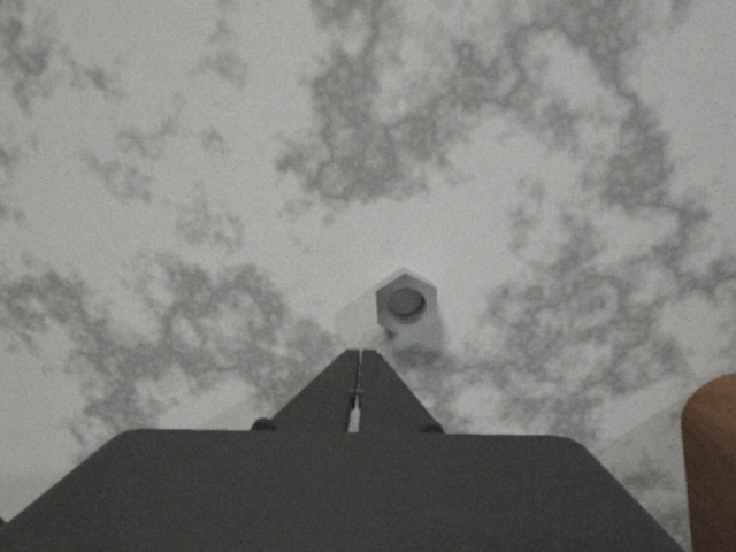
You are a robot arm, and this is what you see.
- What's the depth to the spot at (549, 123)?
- Approximately 10.9cm
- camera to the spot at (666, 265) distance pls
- Approximately 12.0cm
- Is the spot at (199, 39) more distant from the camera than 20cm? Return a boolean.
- False
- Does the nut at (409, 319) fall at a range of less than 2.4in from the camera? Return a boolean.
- False
